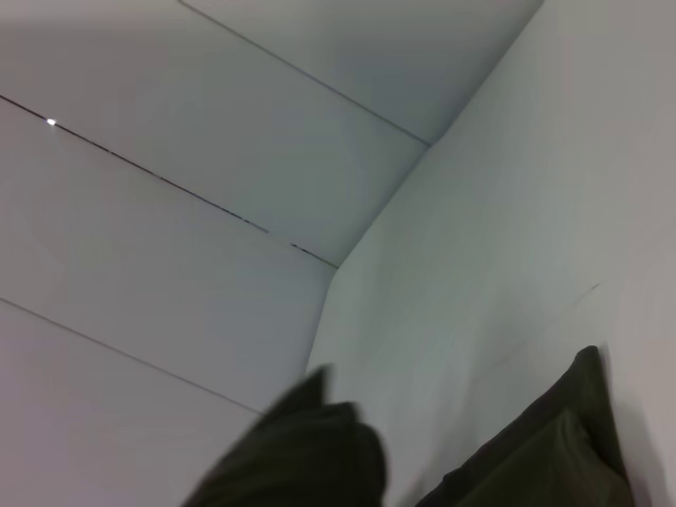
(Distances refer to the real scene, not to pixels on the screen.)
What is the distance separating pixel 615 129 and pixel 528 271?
0.456 feet

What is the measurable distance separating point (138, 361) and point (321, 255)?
1.438 ft

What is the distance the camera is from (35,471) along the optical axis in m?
0.896

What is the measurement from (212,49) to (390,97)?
0.300m

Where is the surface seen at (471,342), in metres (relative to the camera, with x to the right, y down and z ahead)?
(0.120, 0.081, 0.601)

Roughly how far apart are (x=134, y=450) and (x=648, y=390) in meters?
0.807

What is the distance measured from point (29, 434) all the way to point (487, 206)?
714 millimetres

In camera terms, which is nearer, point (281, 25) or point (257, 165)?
point (281, 25)

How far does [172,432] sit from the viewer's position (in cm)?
101.2

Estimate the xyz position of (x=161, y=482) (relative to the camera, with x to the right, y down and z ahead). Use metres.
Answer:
(-0.272, 0.336, 0.961)

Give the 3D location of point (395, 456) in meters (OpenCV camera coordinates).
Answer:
(0.051, 0.199, 0.638)

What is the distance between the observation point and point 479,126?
0.902 metres

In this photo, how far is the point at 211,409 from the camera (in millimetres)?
1064

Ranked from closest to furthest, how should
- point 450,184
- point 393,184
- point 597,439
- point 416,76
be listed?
point 597,439 < point 450,184 < point 416,76 < point 393,184

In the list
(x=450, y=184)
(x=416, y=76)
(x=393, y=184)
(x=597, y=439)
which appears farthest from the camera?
(x=393, y=184)

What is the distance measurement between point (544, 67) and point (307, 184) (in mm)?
540

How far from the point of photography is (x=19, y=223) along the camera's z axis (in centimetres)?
110.4

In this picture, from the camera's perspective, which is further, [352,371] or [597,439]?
[352,371]

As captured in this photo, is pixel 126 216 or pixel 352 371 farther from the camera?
pixel 126 216

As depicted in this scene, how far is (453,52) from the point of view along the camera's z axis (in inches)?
38.40

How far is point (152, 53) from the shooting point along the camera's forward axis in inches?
42.36

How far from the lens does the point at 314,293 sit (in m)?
1.304

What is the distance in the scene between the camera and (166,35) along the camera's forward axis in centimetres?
104.9
